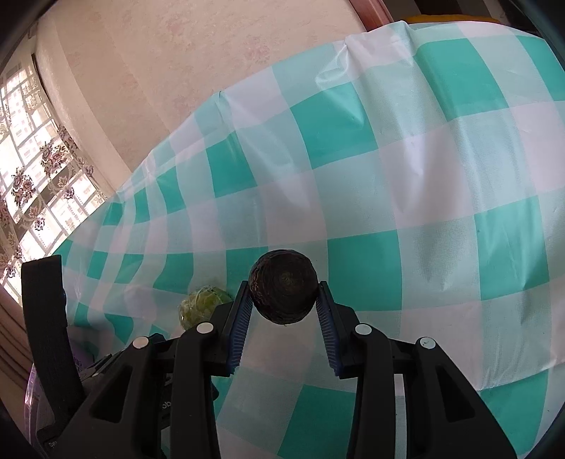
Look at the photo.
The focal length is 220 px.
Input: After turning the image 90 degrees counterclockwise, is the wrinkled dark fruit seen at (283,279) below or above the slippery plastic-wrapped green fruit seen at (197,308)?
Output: above
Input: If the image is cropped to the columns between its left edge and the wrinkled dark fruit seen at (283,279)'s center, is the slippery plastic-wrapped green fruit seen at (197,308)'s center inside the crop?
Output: yes
